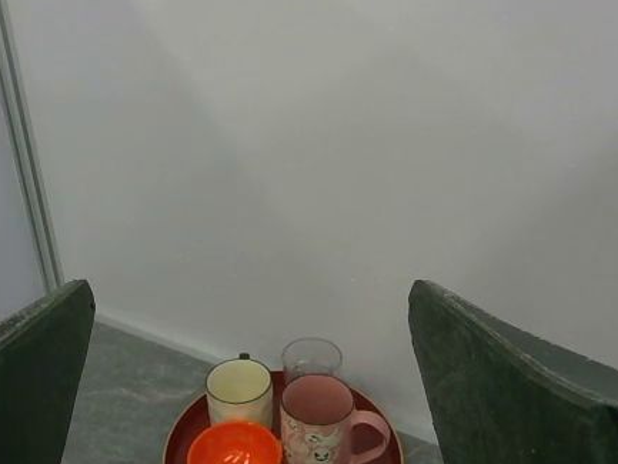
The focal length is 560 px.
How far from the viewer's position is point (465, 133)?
2.046 ft

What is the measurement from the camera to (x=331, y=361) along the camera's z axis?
78.4 centimetres

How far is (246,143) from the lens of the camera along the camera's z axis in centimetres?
75.0

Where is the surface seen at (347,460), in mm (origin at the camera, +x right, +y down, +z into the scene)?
(44, 270, 671)

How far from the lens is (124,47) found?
2.539ft

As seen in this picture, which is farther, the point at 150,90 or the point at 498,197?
the point at 150,90

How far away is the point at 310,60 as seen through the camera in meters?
0.665

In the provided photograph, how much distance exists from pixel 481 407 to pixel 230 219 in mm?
726

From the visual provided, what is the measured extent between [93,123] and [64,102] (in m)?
0.065

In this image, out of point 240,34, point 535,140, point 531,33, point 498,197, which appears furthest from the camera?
point 240,34

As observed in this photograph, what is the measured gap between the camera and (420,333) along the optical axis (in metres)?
0.144

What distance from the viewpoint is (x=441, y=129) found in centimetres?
63.3

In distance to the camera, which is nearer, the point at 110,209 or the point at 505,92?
the point at 505,92

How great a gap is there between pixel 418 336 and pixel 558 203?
20.64 inches

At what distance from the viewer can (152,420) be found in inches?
31.00

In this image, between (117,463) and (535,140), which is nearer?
(535,140)

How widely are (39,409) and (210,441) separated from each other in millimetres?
623

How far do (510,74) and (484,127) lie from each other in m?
0.060

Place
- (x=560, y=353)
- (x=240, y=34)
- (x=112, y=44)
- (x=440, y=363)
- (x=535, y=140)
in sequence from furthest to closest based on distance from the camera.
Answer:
(x=112, y=44), (x=240, y=34), (x=535, y=140), (x=440, y=363), (x=560, y=353)

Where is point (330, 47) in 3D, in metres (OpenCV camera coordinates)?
(0.024, -0.215, 0.650)

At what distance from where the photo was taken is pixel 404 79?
2.060 ft

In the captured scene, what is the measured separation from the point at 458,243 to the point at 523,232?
0.238ft

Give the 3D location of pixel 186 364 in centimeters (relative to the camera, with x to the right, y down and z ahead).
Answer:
(-20.0, 21.6, 89.9)
